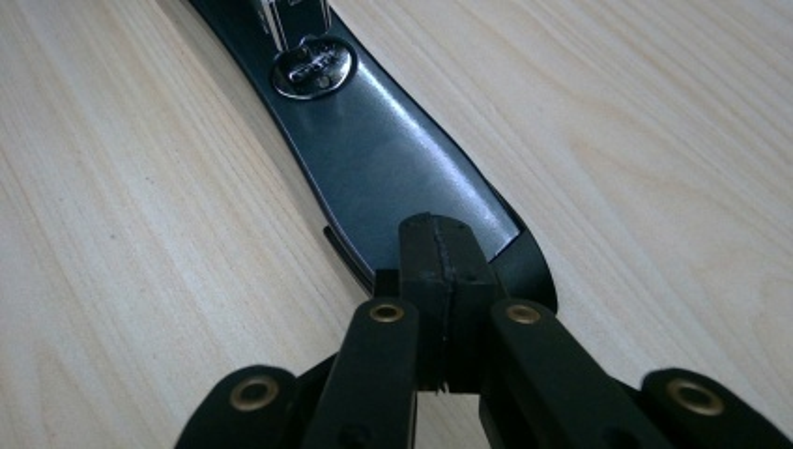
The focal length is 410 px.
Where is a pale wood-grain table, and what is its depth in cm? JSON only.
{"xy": [131, 232], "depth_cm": 12.9}
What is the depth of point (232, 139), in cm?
14.0
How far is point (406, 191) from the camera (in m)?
0.11
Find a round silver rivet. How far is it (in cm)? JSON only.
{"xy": [313, 68], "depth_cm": 13.3}
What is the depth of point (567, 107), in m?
0.15
